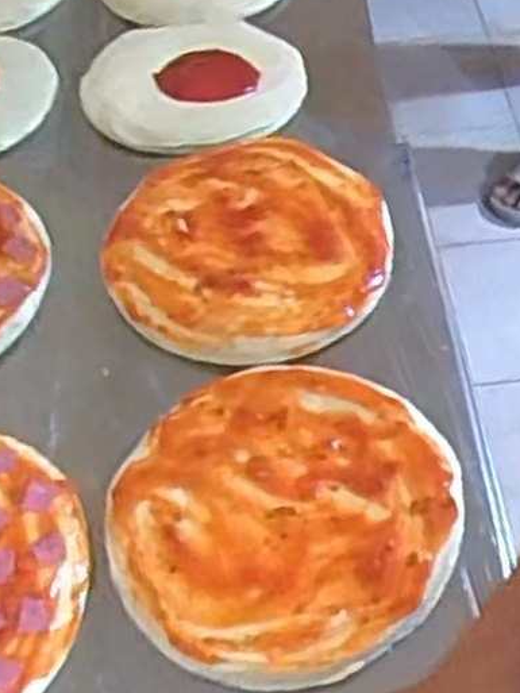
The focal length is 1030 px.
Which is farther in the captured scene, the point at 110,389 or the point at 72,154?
the point at 72,154

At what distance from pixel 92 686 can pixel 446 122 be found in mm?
1555

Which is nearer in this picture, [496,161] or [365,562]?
[365,562]

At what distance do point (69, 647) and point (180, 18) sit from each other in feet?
2.157

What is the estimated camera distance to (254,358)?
68.5cm

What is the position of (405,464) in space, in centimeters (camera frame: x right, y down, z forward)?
(8.8, 7.0, 61.5)

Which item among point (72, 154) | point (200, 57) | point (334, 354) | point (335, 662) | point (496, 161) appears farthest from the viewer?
point (496, 161)

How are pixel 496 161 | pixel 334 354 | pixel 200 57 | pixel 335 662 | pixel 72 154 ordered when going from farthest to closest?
pixel 496 161 > pixel 200 57 > pixel 72 154 > pixel 334 354 > pixel 335 662

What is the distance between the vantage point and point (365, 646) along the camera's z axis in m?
0.560

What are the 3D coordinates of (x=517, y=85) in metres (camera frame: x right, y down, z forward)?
(0.510, -0.516, 2.004)

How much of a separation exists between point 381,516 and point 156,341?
20.2cm

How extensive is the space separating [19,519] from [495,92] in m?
1.612

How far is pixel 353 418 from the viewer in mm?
642

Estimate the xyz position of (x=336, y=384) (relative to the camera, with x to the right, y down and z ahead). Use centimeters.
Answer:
(4.9, 2.4, 66.0)

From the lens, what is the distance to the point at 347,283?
70.4cm

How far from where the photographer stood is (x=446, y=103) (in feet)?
6.473

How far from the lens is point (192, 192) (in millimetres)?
758

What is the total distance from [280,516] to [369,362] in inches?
5.08

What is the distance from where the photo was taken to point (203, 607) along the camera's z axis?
1.892ft

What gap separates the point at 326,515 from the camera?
0.603 metres

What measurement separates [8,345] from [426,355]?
279 mm

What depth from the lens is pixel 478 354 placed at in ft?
5.334

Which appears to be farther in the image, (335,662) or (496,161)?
(496,161)
